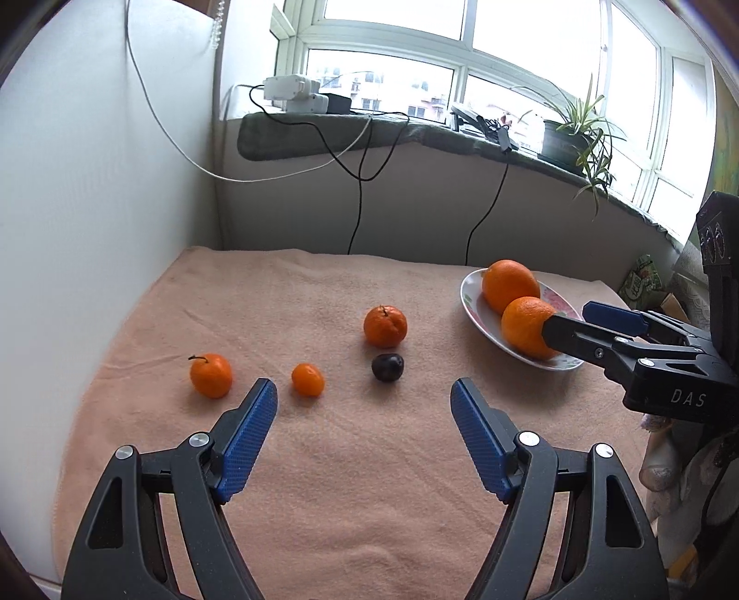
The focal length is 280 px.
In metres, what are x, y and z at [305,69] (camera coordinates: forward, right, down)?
(0.856, -0.244, -0.987)

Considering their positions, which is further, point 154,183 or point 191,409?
point 154,183

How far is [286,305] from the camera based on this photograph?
11.76 inches

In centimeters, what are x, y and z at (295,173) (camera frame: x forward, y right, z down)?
(44.9, -12.0, -23.4)

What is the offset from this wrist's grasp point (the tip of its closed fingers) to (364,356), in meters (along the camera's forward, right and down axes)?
(0.130, 0.000, 0.010)

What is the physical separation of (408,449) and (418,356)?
0.099 metres

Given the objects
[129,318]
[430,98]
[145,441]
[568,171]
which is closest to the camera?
[145,441]

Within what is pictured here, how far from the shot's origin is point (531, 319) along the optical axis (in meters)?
0.234

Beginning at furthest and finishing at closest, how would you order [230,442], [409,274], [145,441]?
1. [409,274]
2. [145,441]
3. [230,442]

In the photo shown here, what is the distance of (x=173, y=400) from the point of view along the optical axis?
7.39 inches

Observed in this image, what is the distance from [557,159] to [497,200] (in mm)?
251

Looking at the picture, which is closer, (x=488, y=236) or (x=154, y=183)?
(x=154, y=183)

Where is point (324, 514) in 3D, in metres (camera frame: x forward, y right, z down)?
(0.144, -0.025, 0.131)

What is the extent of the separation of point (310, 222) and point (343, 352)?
1.044ft

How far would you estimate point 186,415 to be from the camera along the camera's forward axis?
0.181m

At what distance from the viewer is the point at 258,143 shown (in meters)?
0.400

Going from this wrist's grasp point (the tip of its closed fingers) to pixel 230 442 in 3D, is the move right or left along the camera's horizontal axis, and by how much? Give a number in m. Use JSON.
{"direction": "left", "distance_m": 0.039}

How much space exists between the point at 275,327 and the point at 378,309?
0.103m

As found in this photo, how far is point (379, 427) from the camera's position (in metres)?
0.202

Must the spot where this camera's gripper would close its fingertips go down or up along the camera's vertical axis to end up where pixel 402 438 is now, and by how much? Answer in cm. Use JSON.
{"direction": "down", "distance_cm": 6.3}

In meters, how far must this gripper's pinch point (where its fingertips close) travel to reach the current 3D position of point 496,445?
0.073

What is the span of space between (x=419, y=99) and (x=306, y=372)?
1289mm

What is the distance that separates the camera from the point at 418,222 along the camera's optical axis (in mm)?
509

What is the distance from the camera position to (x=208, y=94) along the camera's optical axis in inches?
12.56

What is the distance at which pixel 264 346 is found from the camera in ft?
0.824

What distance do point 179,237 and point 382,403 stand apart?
36.3 cm
